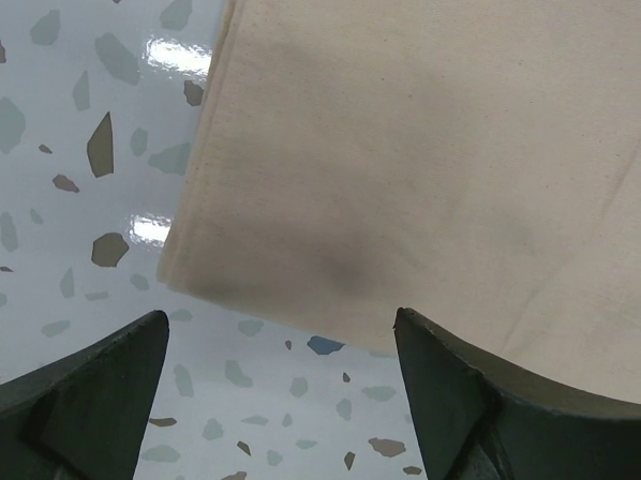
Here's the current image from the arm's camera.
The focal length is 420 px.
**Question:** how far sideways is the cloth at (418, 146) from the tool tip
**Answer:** 5.6 centimeters right, roughly.

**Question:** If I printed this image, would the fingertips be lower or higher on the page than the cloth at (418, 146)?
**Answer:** In the image, the fingertips appear lower than the cloth at (418, 146).

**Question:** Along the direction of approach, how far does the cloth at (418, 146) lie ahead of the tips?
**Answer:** Still 6.5 centimeters.

